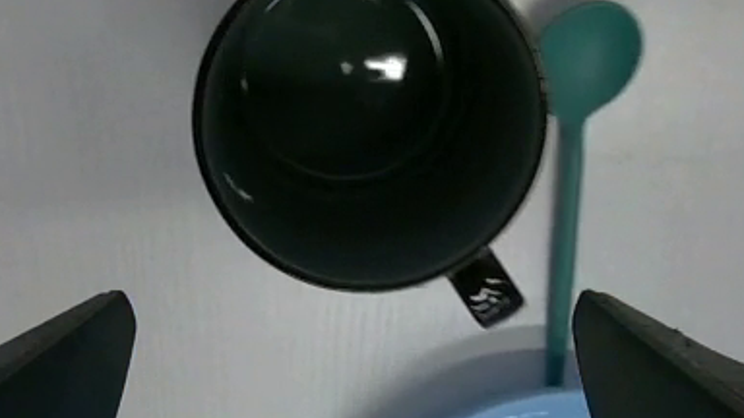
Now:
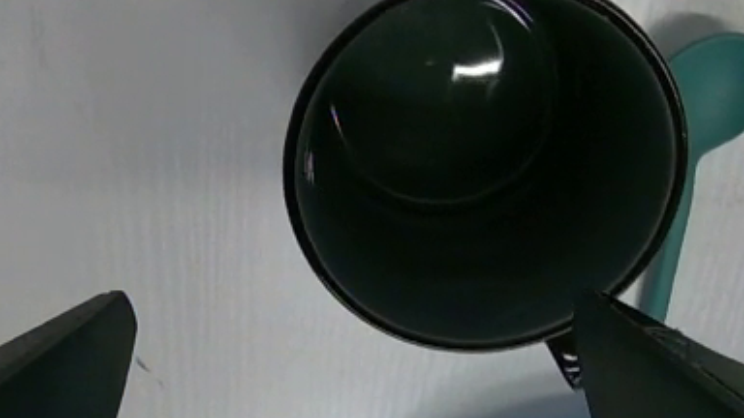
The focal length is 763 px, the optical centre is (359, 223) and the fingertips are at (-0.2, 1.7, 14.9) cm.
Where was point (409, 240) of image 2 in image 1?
[325, 216]
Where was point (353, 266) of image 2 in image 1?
[281, 236]
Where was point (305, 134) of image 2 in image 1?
[207, 102]
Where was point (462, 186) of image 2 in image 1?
[372, 163]
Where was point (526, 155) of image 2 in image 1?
[427, 129]
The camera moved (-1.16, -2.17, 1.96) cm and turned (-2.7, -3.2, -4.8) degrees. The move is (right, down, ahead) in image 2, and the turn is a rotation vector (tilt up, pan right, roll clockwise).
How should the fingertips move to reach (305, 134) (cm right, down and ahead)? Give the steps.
In image 1: (207, 102)
Lens distortion: small
With the camera's turn undone = (207, 102) rotated by (2.7, 3.2, 4.8) degrees = (262, 56)
Parallax in y = 56 - 134 = -78 px
Pixels from centre = 56 - 223 = -167 px
Depth = (focal length * move down - pixels from centre * move ahead) / parallax = (763 * (-2.17) - (-167) * 1.96) / (-78) = (-1655.71 - (-327.32)) / (-78) = -1328.39 / (-78) = 17.0 cm
Right of the camera = (x - centre x) * depth / focal length = (305 - 359) * 17.0 / 763 = -1.2 cm
Down from the camera = (y - centre y) * depth / focal length = (134 - 223) * 17.0 / 763 = -2.0 cm
From the fingertips = (right, down, depth) - fingertips = (-1.2, -2.0, 17.0) - (-0.2, 1.7, 14.9) = (-1.0, -3.7, 2.1) cm
Between the fingers? no
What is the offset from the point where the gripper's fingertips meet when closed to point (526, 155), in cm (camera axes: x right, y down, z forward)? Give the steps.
In image 1: (427, 129)
Lens distortion: small
With the camera's turn undone = (427, 129) rotated by (2.7, 3.2, 4.8) degrees = (480, 99)
Parallax in y = 99 - 155 = -56 px
Pixels from centre = 99 - 223 = -124 px
Depth = (focal length * move down - pixels from centre * move ahead) / parallax = (763 * (-2.17) - (-124) * 1.96) / (-56) = (-1655.71 - (-243.04)) / (-56) = -1412.67 / (-56) = 25.2 cm
Right of the camera = (x - centre x) * depth / focal length = (526 - 359) * 25.2 / 763 = 5.5 cm
Down from the camera = (y - centre y) * depth / focal length = (155 - 223) * 25.2 / 763 = -2.2 cm
From the fingertips = (right, down, depth) - fingertips = (5.5, -2.2, 25.2) - (-0.2, 1.7, 14.9) = (5.7, -3.9, 10.3) cm
Between the fingers? no
